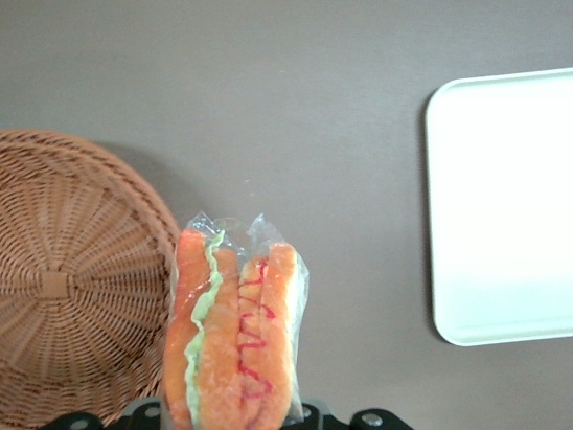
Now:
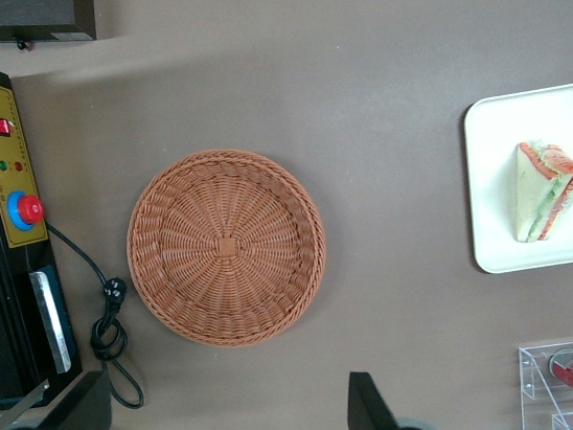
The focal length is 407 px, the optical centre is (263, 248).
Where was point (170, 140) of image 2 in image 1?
out of view
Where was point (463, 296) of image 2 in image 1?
[414, 375]
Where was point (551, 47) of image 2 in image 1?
[562, 8]
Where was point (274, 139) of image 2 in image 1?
[135, 123]
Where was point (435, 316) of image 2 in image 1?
[372, 402]
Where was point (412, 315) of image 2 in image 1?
[338, 399]
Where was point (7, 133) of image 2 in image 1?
out of view
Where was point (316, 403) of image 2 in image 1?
out of view
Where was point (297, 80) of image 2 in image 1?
[172, 32]
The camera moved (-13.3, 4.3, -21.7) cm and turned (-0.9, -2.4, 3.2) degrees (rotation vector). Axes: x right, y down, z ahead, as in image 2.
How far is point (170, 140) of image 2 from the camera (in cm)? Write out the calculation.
Match in image 1: out of view, so can't triangulate
Estimated depth ≈ 62.3 cm
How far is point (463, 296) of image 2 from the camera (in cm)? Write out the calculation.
Match in image 1: (414, 375)
Lens distortion: small
Corrected for the turn = (414, 375) rotated by (0.9, 2.4, -3.2) degrees = (440, 361)
Parallax in y = 361 - 296 = 65 px
Pixels from centre = 361 - 248 = 113 px
Depth = (focal length × move down - pixels from centre × move ahead) / parallax = (407 × 4.3 - 113 × (-21.7)) / 65 = (1750.1 - (-2452.1)) / 65 = 4202.2 / 65 = 64.6 cm
